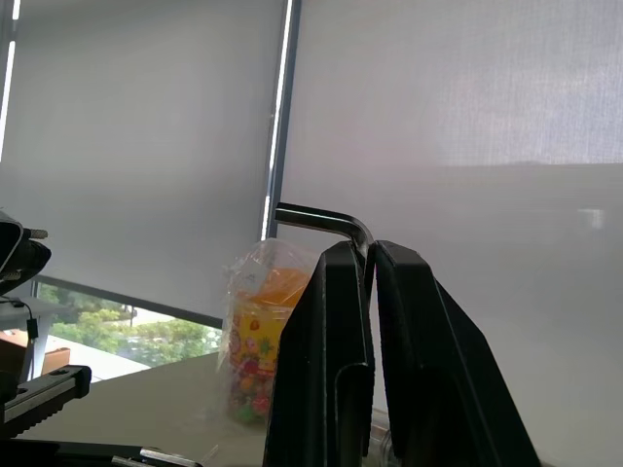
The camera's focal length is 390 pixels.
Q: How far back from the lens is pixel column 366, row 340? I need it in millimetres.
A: About 64mm from the camera.
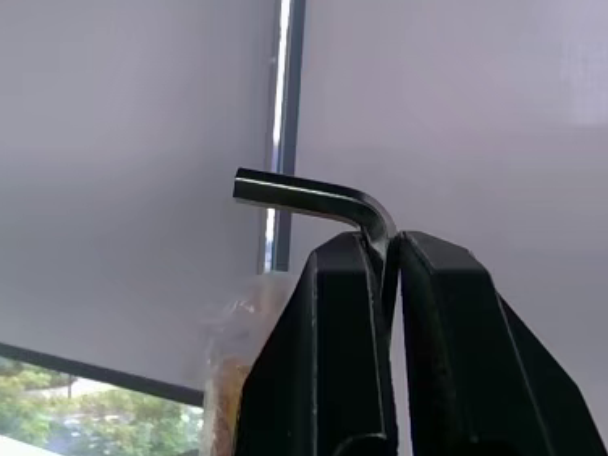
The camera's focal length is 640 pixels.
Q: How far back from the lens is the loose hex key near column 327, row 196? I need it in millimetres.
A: About 99mm from the camera.
